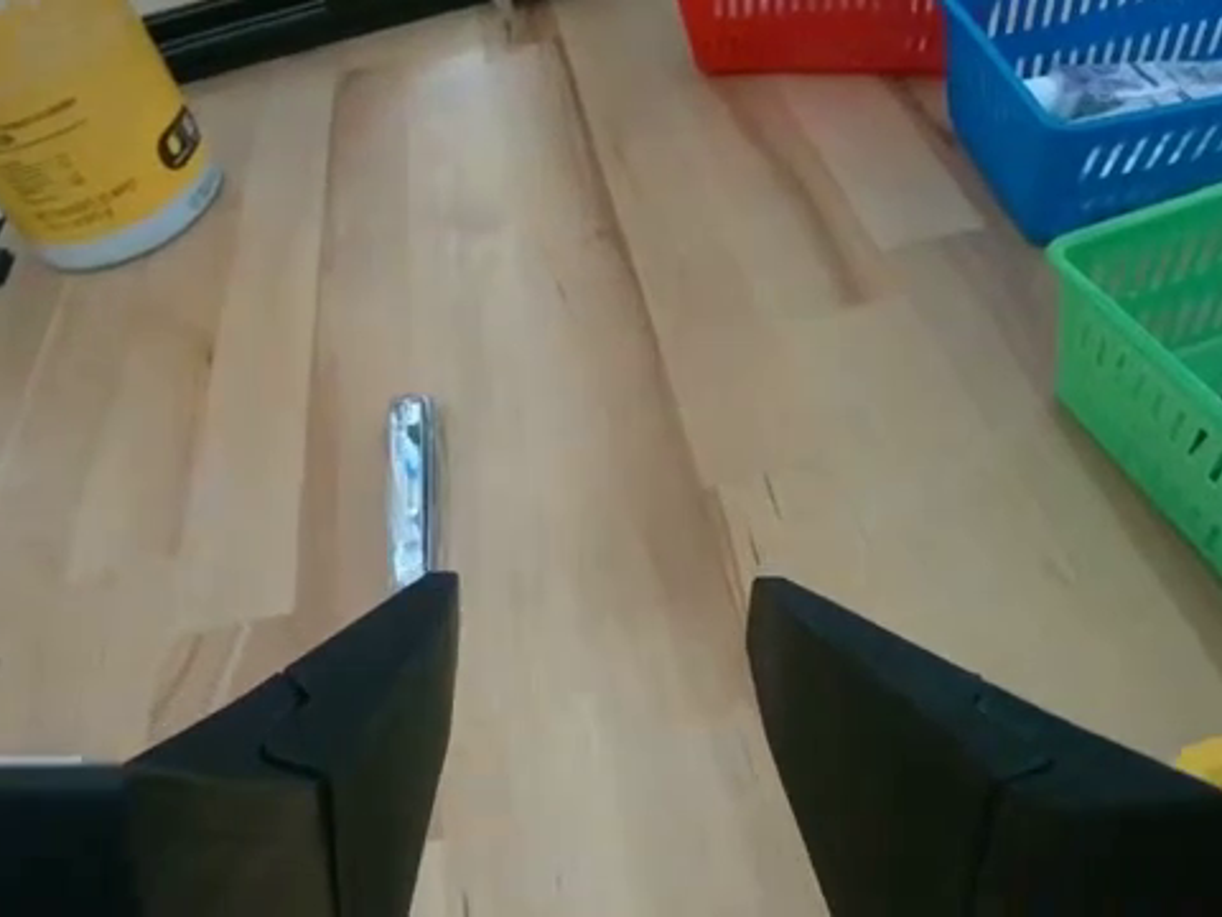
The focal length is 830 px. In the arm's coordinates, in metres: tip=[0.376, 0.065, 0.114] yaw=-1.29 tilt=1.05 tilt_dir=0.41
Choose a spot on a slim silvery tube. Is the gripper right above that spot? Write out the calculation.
Slim silvery tube: at (411, 485)
Going straight down, the gripper lands at: (690, 847)
Gap right in the picture ≈ -0.082 m
Gap up in the picture ≈ 0.118 m
Picture right, in the arm's axes = (cos(yaw), sin(yaw)) = (cos(-1.29), sin(-1.29)) = (0.277, -0.961)
Picture up, in the arm's axes = (-sin(yaw), cos(yaw)) = (0.961, 0.277)
Move = gap right × picture right + gap up × picture up = -0.082 × (0.277, -0.961) + 0.118 × (0.961, 0.277) = (0.091, 0.111) m
New position = tip + move = (0.376, 0.065) + (0.091, 0.111) = (0.467, 0.176) m
Length of the move = √(0.091² + 0.111²) = 0.144 m
Lined up (within 0.02 m)? 0.144 ≥ 0.02, so no
